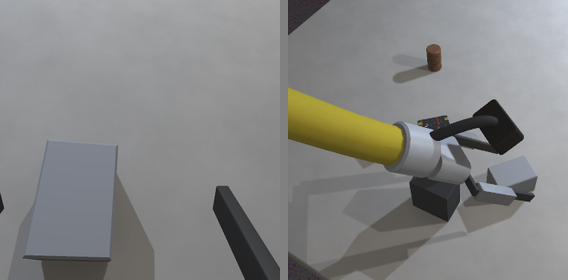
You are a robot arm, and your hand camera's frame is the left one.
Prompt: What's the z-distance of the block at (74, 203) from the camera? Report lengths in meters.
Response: It's roughly 0.125 meters from the lens.

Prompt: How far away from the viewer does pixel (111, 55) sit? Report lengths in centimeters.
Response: The depth is 23.5 centimeters.

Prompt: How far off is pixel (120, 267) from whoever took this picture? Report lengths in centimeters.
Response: It's roughly 15.2 centimeters from the lens.

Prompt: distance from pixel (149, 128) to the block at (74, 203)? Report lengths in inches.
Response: Approximately 3.8 inches.

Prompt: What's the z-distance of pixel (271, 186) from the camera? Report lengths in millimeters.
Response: Depth: 194 millimeters.

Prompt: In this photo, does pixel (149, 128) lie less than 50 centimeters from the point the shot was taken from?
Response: yes

